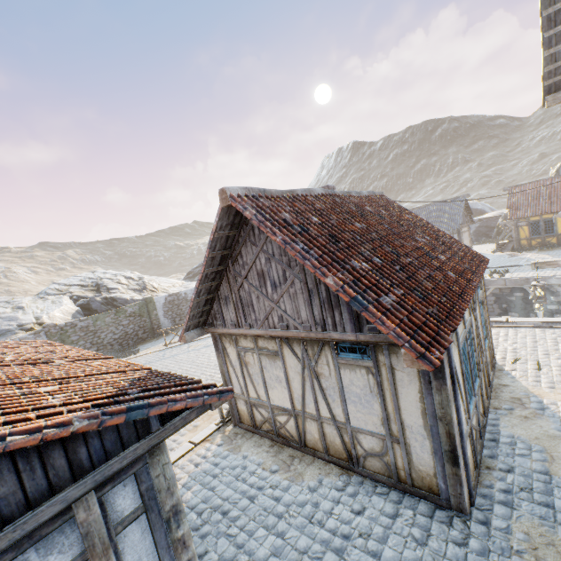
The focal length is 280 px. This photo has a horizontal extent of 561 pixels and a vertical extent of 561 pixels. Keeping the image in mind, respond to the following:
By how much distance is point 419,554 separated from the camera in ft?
13.8

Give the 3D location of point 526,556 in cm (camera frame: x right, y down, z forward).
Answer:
(337, 377, 391)

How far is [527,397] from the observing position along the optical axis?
6.96 metres

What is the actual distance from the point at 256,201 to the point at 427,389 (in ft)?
14.3

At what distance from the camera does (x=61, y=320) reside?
66.2 ft

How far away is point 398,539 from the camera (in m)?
4.46

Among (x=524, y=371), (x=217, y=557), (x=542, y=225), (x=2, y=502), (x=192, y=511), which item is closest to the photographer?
(x=2, y=502)

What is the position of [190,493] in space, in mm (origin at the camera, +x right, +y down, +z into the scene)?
(-1972, 4647, 6233)

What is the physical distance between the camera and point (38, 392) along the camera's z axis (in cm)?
344

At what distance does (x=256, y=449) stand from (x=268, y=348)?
271 centimetres

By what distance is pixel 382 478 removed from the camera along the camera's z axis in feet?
17.8

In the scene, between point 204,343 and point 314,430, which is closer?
point 314,430

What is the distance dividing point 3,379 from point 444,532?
7025mm

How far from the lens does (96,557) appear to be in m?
2.64

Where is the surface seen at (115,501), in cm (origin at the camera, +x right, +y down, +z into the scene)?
(-165, 221, 285)

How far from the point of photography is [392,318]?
3925mm

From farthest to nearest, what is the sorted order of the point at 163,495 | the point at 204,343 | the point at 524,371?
the point at 204,343, the point at 524,371, the point at 163,495

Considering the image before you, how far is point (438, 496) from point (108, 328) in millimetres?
21392

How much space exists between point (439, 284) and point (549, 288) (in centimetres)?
1591

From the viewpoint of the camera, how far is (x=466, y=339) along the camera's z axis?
558 cm

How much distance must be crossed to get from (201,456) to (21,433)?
6056 mm

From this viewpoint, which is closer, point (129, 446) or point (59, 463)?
point (59, 463)

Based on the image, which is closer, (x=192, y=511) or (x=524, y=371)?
(x=192, y=511)
